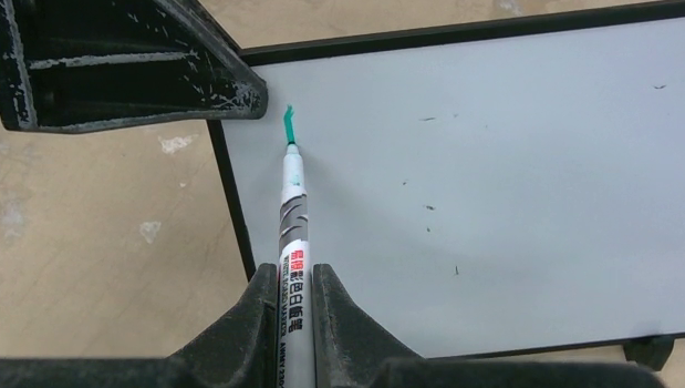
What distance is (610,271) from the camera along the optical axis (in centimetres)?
26.8

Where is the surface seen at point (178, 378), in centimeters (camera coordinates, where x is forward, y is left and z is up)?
(3.3, 1.2, -1.3)

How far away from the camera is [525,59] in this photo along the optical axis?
0.19 metres

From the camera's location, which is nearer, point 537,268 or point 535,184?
point 535,184

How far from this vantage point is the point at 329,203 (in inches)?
8.69

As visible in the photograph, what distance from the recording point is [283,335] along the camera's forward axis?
0.09 meters

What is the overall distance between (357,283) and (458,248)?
0.05 metres

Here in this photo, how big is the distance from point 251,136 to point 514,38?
0.10m

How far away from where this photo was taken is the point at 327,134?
0.650 ft

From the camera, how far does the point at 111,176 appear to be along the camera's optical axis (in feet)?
1.17

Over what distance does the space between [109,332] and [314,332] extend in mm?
292

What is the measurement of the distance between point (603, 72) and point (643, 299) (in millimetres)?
160

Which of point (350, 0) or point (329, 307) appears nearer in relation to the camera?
point (329, 307)

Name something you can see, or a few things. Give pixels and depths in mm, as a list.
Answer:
- marker [293, 227]: 157 mm

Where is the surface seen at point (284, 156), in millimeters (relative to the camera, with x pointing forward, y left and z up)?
(206, 25, 16)

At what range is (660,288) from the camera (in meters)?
0.28

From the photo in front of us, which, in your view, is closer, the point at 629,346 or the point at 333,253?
the point at 333,253

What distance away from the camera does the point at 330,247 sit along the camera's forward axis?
237 mm
